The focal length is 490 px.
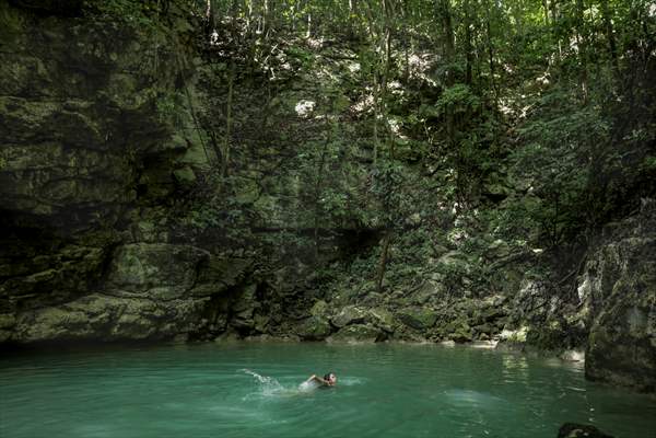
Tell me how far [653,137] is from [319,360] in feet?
31.6

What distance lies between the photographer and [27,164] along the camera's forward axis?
39.3ft

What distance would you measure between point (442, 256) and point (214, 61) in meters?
11.9

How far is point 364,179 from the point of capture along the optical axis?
18531mm

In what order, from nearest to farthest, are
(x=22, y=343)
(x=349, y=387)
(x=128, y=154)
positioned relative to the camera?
(x=349, y=387) → (x=22, y=343) → (x=128, y=154)

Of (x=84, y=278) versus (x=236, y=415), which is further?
(x=84, y=278)

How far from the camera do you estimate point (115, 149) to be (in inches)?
547

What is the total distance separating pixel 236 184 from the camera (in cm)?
1695

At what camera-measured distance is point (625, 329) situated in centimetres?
722

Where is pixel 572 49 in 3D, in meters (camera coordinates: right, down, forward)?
(8.36, -5.78, 16.72)

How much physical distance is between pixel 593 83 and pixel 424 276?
7439mm

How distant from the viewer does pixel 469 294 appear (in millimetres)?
14773

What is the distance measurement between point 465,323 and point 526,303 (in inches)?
70.5

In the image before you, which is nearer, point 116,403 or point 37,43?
point 116,403

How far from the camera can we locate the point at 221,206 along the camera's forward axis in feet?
52.2

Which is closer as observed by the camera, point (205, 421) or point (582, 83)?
point (205, 421)

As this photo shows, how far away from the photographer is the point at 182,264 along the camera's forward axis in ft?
47.4

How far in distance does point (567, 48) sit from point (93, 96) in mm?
15930

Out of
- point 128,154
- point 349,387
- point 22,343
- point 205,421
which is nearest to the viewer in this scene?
point 205,421

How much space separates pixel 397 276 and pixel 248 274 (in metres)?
4.91

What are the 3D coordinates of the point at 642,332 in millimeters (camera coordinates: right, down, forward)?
(4477, 1612, 6957)

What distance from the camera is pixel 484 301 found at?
46.7 feet

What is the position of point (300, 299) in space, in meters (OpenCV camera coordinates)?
(-0.93, 2.68, 16.28)
